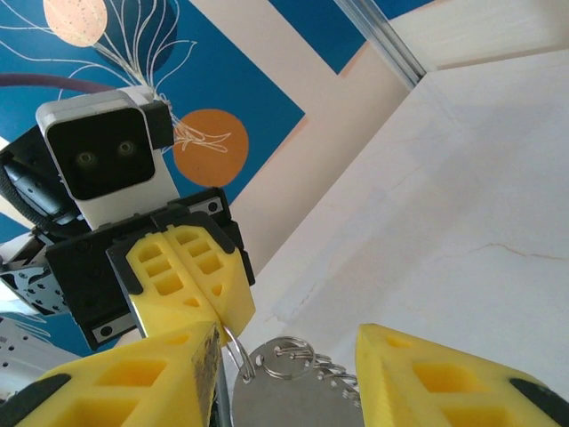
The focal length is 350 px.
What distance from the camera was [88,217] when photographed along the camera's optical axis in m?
0.180

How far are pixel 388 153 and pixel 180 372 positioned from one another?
0.647 meters

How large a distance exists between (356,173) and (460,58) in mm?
289

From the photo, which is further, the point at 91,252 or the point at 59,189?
the point at 59,189

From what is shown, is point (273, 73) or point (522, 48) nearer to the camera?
point (522, 48)

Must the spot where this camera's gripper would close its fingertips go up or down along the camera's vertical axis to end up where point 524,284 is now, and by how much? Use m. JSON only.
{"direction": "down", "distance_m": 0.032}

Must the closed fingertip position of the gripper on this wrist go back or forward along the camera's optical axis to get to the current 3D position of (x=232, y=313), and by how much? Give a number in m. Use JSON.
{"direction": "forward", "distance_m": 0.046}

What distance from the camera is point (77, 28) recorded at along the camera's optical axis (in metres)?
0.616

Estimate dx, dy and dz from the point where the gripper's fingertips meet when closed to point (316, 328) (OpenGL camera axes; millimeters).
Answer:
(48, -133, -410)

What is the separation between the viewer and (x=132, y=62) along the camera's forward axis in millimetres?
651

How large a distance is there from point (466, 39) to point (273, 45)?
358 mm

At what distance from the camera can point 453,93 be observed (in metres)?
0.611

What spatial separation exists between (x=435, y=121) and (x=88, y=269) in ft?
1.942

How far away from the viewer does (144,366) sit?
7.2 centimetres

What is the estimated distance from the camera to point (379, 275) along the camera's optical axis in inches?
18.73

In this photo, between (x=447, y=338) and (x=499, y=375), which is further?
(x=447, y=338)

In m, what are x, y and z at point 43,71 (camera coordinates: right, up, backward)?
(-0.429, 0.254, -0.619)

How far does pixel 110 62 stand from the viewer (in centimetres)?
64.2

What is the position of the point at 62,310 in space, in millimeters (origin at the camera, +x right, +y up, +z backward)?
(-182, -80, -286)

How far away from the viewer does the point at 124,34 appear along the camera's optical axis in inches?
25.05

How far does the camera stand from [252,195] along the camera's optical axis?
30.54 inches

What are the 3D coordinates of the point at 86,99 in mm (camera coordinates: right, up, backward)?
(-92, 53, -162)

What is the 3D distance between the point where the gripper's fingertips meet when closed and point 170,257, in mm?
83

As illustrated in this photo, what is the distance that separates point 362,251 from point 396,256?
0.070 m

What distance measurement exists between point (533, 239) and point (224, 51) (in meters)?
0.609

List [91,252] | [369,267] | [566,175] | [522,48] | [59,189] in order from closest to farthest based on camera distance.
1. [91,252]
2. [59,189]
3. [566,175]
4. [369,267]
5. [522,48]

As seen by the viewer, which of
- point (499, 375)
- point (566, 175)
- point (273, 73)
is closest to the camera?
point (499, 375)
